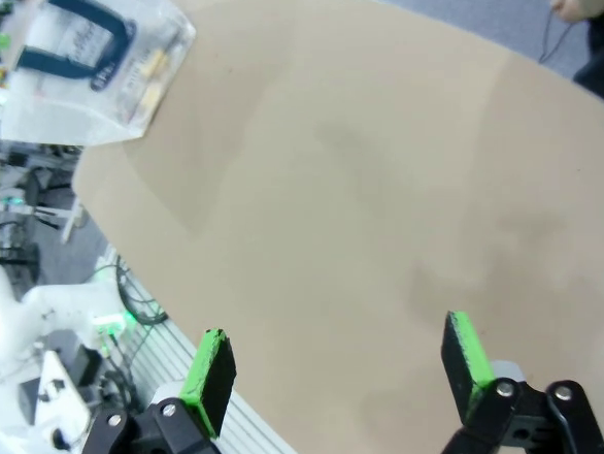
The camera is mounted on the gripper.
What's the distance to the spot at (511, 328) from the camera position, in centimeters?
35.4 cm.
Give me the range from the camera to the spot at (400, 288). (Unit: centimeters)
42.0 cm.
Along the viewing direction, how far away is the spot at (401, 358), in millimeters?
411 mm.
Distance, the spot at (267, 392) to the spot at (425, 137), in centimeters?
39.9 cm.
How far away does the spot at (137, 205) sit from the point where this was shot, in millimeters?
666 mm.
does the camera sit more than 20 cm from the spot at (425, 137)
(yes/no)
Yes.
